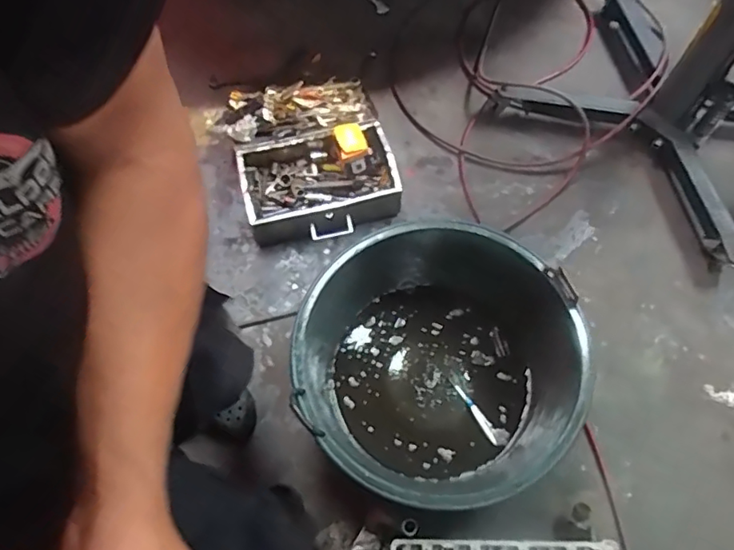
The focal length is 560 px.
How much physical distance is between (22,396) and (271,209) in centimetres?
123.0

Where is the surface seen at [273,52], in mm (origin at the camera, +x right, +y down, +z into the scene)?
(-311, -742, 1859)

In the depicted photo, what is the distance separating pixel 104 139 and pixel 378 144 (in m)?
1.253

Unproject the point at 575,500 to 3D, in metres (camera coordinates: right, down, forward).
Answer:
(0.461, 0.500, 1.235)

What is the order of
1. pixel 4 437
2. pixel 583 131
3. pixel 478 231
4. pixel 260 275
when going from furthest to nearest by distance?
1. pixel 583 131
2. pixel 260 275
3. pixel 478 231
4. pixel 4 437

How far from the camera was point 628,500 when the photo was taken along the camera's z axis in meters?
1.235

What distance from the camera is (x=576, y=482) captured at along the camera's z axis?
4.137 feet

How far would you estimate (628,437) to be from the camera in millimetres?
1297

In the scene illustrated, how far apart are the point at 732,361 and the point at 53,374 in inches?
58.98

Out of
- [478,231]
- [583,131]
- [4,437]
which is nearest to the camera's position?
[4,437]

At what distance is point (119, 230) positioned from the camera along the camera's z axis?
1.097 feet

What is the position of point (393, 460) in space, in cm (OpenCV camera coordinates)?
(6.1, 42.3, 126.8)

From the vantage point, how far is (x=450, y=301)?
1.396 meters

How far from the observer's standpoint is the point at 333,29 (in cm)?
186.9

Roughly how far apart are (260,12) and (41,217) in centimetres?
184.7

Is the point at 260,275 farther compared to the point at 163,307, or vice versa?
the point at 260,275

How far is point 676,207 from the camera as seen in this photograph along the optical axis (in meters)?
1.507

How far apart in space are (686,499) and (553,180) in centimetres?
87.1

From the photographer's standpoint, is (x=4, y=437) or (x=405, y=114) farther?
(x=405, y=114)

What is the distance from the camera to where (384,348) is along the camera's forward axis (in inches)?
54.61

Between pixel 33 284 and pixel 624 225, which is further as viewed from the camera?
pixel 624 225

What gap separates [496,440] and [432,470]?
16.4cm

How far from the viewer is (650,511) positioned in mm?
1227
